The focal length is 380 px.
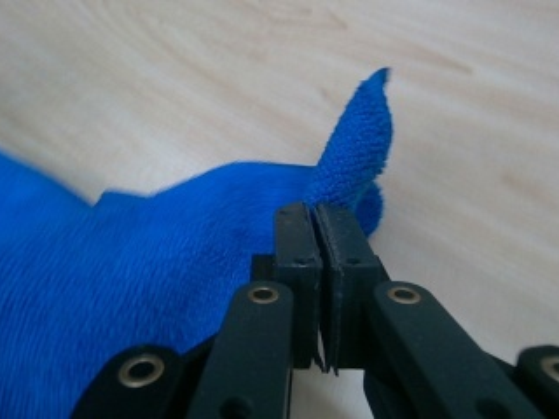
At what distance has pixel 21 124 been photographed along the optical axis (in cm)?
19.8

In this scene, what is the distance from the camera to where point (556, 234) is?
14.4 cm

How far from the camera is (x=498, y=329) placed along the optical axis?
5.09 inches

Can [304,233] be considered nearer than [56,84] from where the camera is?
Yes

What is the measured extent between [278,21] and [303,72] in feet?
0.15

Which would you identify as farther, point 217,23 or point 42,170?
point 217,23

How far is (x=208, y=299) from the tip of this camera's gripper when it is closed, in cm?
4.2

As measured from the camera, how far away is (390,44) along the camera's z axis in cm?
20.4

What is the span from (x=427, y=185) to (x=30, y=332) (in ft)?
0.50

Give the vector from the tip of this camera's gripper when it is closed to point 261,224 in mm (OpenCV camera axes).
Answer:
(-15, -1, 32)

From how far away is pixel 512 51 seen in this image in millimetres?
194

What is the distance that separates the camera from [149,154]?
0.18 metres

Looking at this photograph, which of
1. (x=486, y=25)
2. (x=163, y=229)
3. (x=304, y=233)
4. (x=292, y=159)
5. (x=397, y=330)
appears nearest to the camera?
(x=397, y=330)

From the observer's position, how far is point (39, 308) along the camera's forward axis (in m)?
0.12

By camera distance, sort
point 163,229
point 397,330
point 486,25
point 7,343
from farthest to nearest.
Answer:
1. point 486,25
2. point 163,229
3. point 7,343
4. point 397,330

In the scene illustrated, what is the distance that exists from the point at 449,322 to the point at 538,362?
13 millimetres

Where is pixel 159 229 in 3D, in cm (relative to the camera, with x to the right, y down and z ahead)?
(-4.6, 0.8, 14.5)

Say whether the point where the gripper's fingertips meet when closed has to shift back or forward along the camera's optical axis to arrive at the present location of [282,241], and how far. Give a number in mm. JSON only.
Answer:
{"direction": "back", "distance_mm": 25}

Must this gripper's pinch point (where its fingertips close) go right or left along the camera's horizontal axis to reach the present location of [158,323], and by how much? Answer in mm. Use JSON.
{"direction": "left", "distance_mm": 47}

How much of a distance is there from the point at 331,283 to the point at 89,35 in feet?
0.77

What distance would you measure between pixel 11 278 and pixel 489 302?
0.544 feet

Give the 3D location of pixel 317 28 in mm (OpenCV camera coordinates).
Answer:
(21, -103, 215)

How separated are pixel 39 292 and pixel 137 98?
11.4 centimetres

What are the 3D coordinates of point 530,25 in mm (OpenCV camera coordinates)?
(134, -99, 202)

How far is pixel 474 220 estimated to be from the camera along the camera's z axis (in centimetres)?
15.0

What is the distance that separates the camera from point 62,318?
0.12 m

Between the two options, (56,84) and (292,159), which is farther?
(56,84)
